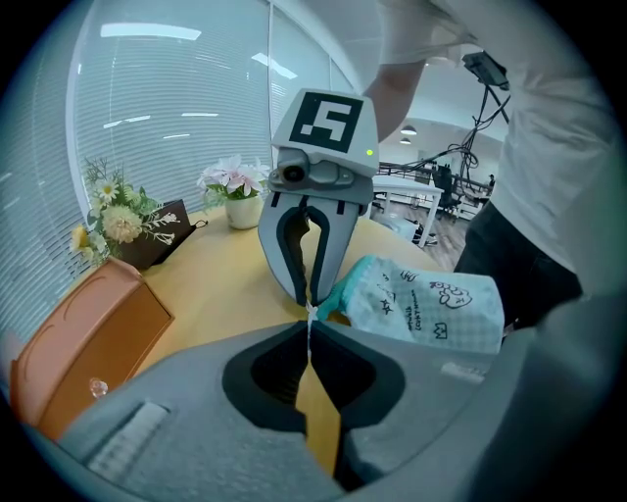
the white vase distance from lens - 0.35 m
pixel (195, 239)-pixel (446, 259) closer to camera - Pixel (195, 239)
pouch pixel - (423, 305)
